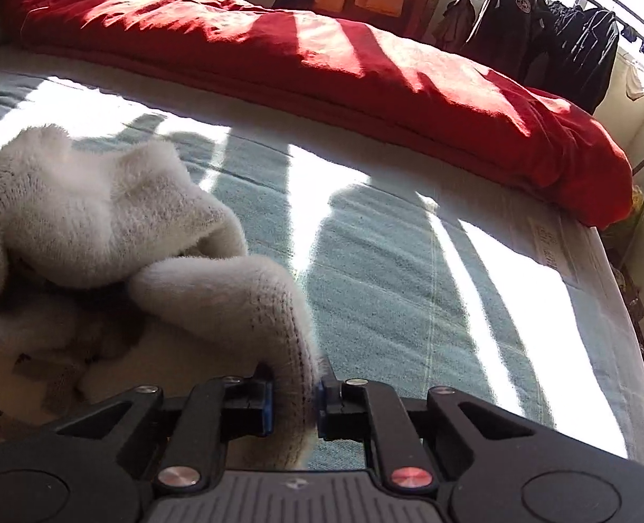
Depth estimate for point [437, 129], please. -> 69.7 centimetres
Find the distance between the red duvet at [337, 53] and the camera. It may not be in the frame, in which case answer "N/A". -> 72.0 centimetres
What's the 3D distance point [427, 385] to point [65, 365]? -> 30.9 centimetres
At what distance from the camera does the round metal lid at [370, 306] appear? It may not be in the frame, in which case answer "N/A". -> N/A
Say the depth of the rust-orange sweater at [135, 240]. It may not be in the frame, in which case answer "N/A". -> N/A
